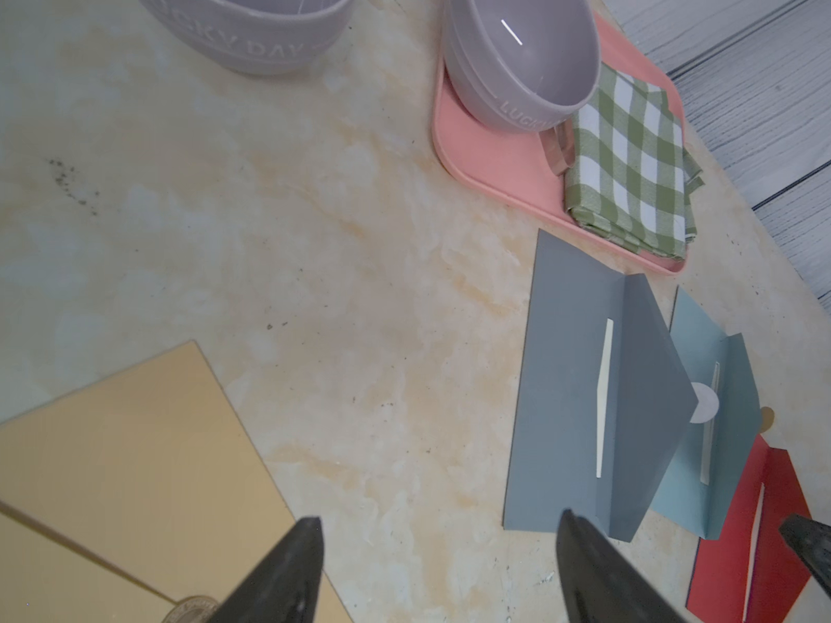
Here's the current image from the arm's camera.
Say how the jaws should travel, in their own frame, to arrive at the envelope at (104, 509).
14 centimeters to the left, 4 centimeters down, 4 centimeters forward.

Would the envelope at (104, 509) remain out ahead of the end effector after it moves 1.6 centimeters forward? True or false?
True.

